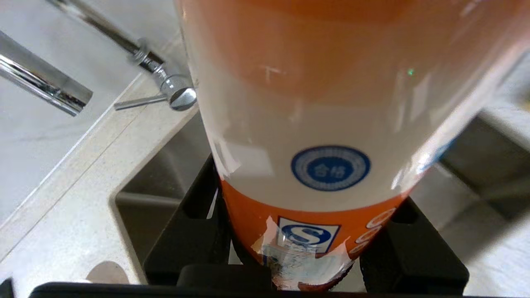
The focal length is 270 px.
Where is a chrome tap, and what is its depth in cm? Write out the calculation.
Pixel: (41, 87)
Opposite edges: (27, 91), (46, 62)
Apparent size = sqrt((46 - 27)^2 + (91 - 62)^2) = 35 px
Physical size: about 2.4 cm
Depth = focal length * physical size / apparent size = 270 * 2.4 / 35 = 18.5 cm
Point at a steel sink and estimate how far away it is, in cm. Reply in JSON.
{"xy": [166, 169], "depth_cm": 53.3}
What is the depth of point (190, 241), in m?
0.080
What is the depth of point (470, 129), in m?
0.331
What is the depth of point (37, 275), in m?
0.503
